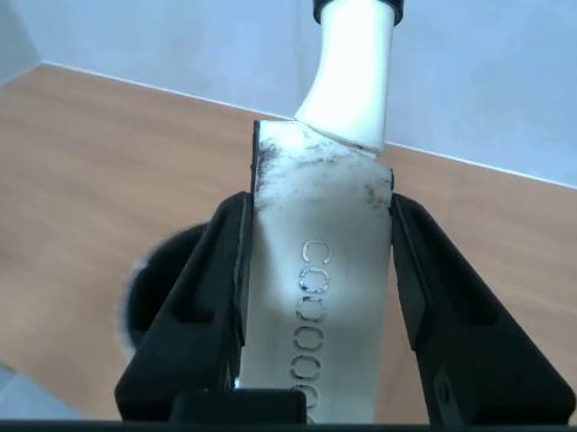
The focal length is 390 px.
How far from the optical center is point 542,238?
593 millimetres

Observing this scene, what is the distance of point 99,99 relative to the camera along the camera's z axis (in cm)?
96.2

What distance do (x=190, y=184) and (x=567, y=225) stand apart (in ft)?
2.100

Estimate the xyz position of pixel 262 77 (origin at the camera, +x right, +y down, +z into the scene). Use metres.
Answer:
(-0.052, -0.280, 0.784)

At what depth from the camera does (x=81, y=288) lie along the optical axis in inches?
22.89

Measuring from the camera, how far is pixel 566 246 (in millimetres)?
580

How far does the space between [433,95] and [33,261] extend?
70.3cm

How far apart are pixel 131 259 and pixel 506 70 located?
0.630 meters

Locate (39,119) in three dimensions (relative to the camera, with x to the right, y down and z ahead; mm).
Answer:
(-594, -231, 927)

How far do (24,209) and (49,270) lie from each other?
0.183m

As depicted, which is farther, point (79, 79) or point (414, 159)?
point (79, 79)

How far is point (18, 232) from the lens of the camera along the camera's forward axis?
0.673 meters

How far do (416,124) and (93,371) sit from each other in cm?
63.1

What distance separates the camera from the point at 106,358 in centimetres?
50.2

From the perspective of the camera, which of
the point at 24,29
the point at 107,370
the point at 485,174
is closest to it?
the point at 107,370

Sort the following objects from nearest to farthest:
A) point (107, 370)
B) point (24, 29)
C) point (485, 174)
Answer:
point (107, 370) → point (485, 174) → point (24, 29)

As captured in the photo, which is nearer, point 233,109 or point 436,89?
point 436,89

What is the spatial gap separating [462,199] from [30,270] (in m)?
0.707

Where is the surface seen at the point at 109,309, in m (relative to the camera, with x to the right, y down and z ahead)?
(-0.252, 0.131, 0.553)

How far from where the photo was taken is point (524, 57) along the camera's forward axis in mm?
537

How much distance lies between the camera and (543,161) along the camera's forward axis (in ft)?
2.080

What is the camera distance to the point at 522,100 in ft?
1.902
